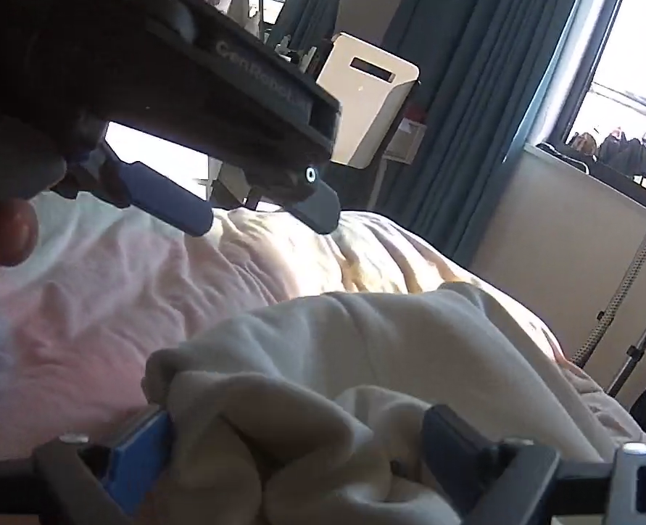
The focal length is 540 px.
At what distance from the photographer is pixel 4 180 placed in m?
0.121

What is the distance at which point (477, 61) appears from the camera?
1.786m

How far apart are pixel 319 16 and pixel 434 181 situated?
70.9cm

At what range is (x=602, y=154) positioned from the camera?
1811 mm

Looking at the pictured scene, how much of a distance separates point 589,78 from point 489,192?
61.1 centimetres

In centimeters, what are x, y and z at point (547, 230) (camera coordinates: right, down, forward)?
(75.2, -11.3, 171.4)

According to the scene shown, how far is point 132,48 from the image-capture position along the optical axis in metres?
0.105

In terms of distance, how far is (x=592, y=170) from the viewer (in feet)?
5.591

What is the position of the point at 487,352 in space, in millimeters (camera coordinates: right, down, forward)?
(76, 41, 241)

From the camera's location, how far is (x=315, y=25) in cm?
173.0

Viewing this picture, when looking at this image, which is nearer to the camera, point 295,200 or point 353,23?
point 295,200

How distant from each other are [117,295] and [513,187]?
167.5 cm

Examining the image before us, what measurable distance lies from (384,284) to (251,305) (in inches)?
7.50

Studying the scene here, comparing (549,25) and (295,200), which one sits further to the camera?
(549,25)

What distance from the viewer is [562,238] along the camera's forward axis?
1.678 metres

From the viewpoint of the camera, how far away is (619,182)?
1.625 meters
